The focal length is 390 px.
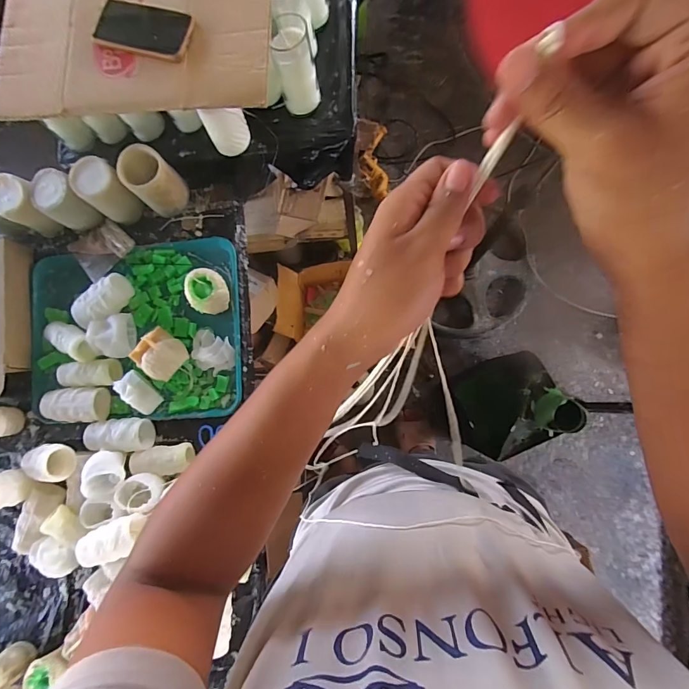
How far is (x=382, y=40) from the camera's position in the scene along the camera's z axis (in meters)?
1.533

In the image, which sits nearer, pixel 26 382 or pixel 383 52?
pixel 26 382

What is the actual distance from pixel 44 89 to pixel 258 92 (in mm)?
360

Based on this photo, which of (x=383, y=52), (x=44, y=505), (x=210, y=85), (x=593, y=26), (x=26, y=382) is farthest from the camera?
(x=383, y=52)

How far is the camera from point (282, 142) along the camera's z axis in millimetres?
714

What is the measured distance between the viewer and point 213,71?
60.0cm

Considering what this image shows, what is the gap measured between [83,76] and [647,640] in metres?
0.934

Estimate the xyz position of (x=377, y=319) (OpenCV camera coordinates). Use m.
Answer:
(0.018, -0.014, 0.233)

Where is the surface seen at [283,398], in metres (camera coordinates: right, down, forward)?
(-0.042, 0.037, 0.255)

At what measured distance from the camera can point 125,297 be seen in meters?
0.726

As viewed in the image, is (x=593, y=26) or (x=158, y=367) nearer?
(x=593, y=26)

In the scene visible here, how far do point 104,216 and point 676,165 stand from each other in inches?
34.01

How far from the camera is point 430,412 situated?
1.337m

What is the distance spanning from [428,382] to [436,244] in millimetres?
1158

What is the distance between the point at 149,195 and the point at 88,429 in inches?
17.72

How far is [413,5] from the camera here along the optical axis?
1.573 m

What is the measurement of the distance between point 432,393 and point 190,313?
2.853 ft

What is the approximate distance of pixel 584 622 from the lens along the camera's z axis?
10.14 inches

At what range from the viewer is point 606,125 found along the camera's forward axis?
0.193 meters

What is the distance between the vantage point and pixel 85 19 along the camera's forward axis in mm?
623

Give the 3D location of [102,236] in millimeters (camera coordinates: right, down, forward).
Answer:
(-492, -216, 763)

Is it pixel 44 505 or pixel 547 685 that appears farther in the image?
pixel 44 505

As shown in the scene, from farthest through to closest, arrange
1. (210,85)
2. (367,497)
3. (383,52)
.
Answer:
(383,52) > (210,85) > (367,497)
